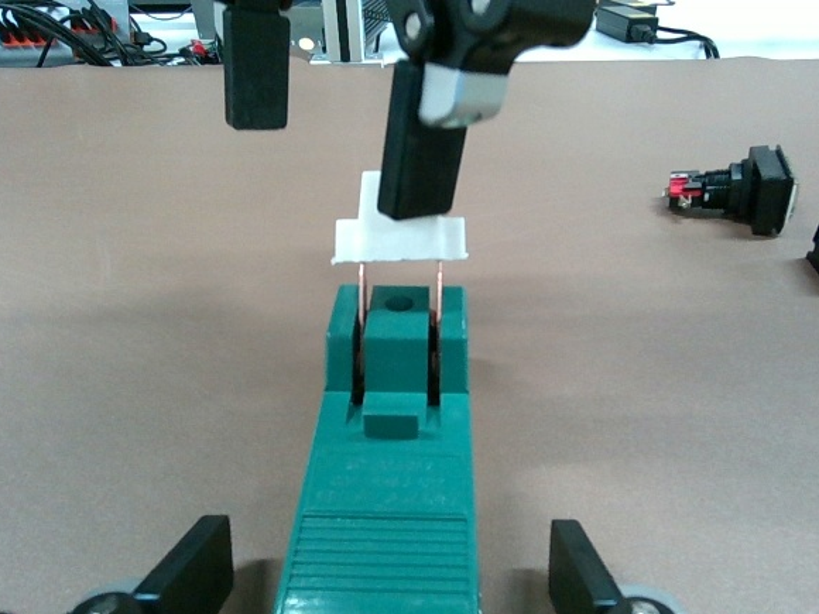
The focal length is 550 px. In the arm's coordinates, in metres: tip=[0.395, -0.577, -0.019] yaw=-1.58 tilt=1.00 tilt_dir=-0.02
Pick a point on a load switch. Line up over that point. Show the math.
Load switch: at (379, 524)
Where the gripper would land: (392, 551)
Error right in the image ≈ -0.001 m
Error up in the image ≈ -0.017 m (as if seen from straight overhead; perspective puts the point's pixel above the landing spot)
Image right, in the arm's axes = (cos(yaw), sin(yaw)) = (cos(-1.58), sin(-1.58)) = (-0.009, -1.000)
Image up, in the arm's axes = (-sin(yaw), cos(yaw)) = (1.000, -0.009)
Move = error right × image right + error up × image up = -0.001 × (-0.009, -1.000) + (-0.017) × (1.000, -0.009) = (-0.017, 0.001) m
Goal = tip + move = (0.395, -0.577) + (-0.017, 0.001) = (0.378, -0.576) m
Length of the move = √((-0.017)² + 0.001²) = 0.017 m
Lined up to begin with (within 0.02 m)? 0.017 < 0.02, so yes
